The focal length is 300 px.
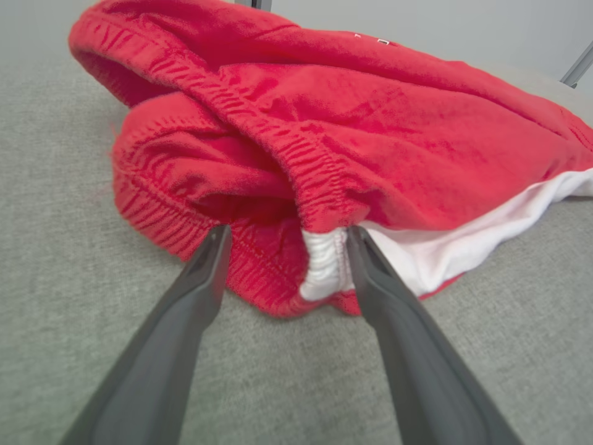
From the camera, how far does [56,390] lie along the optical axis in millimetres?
81

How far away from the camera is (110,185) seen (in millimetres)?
126

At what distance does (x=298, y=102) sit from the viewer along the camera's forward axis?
4.99 inches

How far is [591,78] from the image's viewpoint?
0.91 metres

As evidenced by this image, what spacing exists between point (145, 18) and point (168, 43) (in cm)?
1.5

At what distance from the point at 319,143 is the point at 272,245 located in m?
0.04

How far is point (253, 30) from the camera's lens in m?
0.13

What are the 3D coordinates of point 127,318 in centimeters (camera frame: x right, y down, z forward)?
(-5.3, 3.1, 9.6)

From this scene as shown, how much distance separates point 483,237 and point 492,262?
0.051 ft

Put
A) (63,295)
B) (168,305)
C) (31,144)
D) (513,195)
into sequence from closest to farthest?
1. (168,305)
2. (63,295)
3. (31,144)
4. (513,195)

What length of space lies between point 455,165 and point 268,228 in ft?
0.32

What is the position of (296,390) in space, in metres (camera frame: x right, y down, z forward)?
(0.000, 0.052, 0.094)

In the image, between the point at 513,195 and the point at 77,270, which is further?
the point at 513,195

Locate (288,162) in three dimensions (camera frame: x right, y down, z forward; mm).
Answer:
(-3, -20, 100)

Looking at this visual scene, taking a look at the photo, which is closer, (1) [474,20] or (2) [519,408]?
(2) [519,408]

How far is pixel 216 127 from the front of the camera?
0.11 m

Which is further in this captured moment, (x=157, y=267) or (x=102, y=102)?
(x=102, y=102)

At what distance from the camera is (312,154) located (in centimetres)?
10.4

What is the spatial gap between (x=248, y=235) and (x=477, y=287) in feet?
0.34

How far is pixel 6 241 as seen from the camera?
0.10 metres

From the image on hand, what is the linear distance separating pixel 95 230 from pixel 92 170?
3.4 cm

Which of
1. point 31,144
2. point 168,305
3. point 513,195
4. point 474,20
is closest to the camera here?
point 168,305

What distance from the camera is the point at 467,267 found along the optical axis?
0.13 meters
